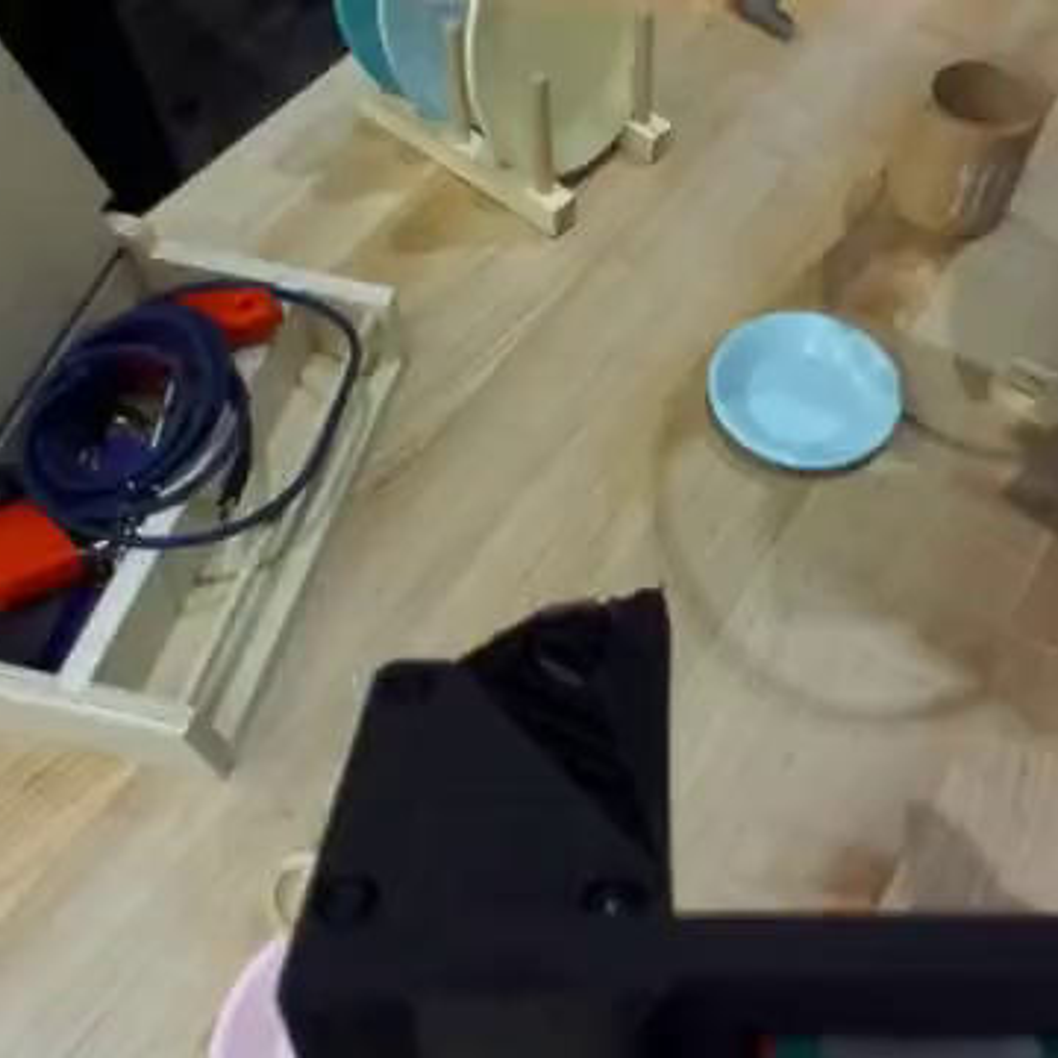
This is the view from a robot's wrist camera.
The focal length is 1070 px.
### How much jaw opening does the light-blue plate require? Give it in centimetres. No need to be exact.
8cm

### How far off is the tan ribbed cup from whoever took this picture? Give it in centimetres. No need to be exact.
45cm

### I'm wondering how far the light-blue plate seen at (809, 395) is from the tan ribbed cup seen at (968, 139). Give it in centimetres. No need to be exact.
13cm

